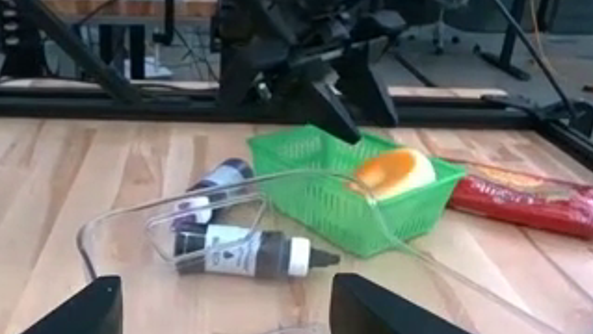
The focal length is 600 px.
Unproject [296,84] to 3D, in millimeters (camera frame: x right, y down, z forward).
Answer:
(-2, -67, 504)

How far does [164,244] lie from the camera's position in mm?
475

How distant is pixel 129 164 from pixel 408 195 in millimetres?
290

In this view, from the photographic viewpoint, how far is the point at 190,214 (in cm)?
47.6

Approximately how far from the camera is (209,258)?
1.404ft

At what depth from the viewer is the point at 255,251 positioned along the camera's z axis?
43.0 centimetres

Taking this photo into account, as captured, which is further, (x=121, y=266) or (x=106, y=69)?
(x=106, y=69)

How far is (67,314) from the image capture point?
82 millimetres

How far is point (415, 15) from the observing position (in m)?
4.602

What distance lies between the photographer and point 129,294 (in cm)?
40.6

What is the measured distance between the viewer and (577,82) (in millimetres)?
4216

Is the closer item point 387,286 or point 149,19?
point 387,286

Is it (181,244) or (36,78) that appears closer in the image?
(181,244)

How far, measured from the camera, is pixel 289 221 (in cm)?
52.6

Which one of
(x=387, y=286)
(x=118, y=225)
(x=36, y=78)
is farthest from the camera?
(x=36, y=78)

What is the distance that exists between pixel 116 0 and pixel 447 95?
108.2 centimetres

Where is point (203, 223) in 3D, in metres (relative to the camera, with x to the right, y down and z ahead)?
(-0.070, 0.042, 0.447)

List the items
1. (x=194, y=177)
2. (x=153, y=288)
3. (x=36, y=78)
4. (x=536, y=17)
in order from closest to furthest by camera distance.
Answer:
(x=153, y=288) < (x=194, y=177) < (x=36, y=78) < (x=536, y=17)

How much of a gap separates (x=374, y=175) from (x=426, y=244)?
7.3 cm

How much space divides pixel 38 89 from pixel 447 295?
1.892ft

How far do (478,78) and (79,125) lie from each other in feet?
11.912

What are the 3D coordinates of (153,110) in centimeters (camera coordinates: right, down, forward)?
(-17.8, -7.1, 73.8)

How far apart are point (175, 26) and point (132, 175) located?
1.163m
